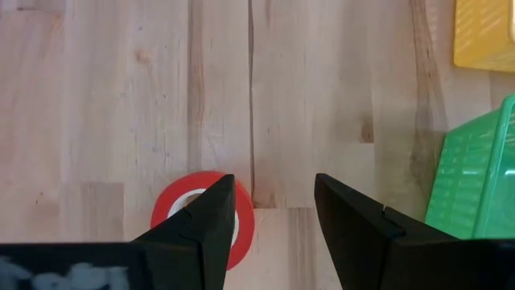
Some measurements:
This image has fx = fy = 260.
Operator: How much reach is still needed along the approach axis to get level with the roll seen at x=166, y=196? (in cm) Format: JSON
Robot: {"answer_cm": 3.9}
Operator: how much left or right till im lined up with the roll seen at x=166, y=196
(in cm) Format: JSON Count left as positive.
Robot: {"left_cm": 6.4}
